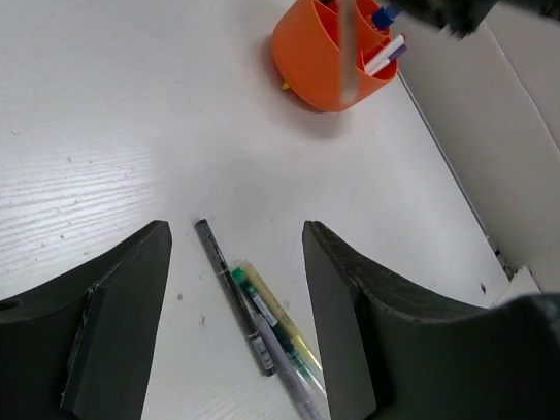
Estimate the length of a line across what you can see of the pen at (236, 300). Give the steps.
Real span: about 14.0 cm
Edge pixels: (199, 221), (271, 373)
Span in pixels = sqrt((271 - 199)^2 + (373 - 221)^2) = 168 px
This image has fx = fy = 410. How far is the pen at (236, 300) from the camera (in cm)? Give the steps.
Depth = focal length * real span / span in pixels = 410 * 14.0 / 168 = 34.2 cm
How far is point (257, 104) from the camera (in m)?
0.467
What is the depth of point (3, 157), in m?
0.282
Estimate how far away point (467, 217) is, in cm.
66.9
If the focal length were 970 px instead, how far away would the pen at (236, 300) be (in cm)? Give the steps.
Depth = focal length * real span / span in pixels = 970 * 14.0 / 168 = 80.8 cm
